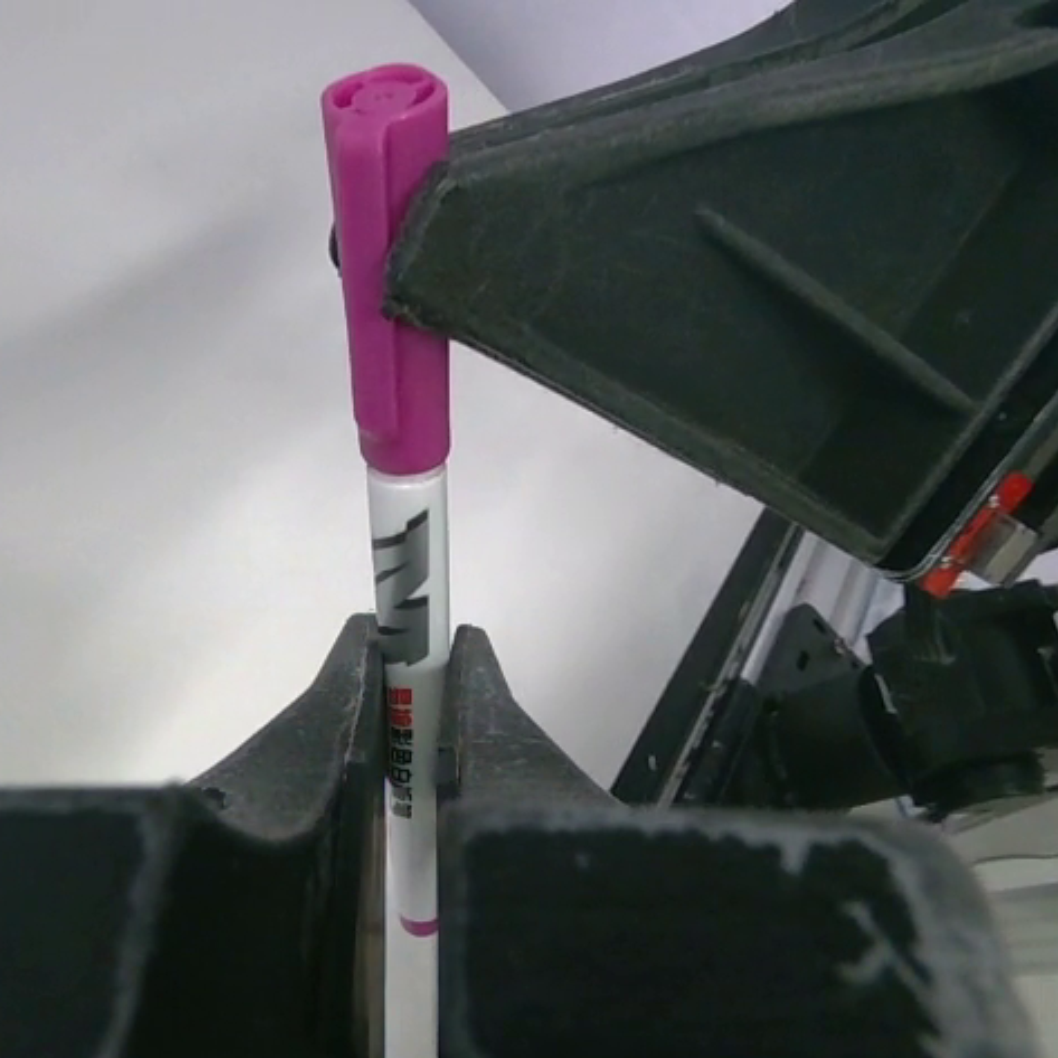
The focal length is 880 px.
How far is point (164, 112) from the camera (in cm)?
42.6
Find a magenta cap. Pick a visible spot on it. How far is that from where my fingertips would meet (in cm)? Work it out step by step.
Where the fingertips would meet: at (472, 653), depth: about 14.9 cm
Magenta cap: at (385, 112), depth: about 8.0 cm
Forward = object depth - fingertip depth = 8.0 - 14.9 = -6.9 cm
Right of the fingertips: about -0.8 cm
Down from the fingertips: about -5.8 cm
Straight-line distance = sqrt(forward^2 + right^2 + down^2) = sqrt((-6.9)^2 + (-0.8)^2 + (-5.8)^2) = 9.0 cm
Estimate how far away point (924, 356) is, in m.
0.115
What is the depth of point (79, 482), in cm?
31.9
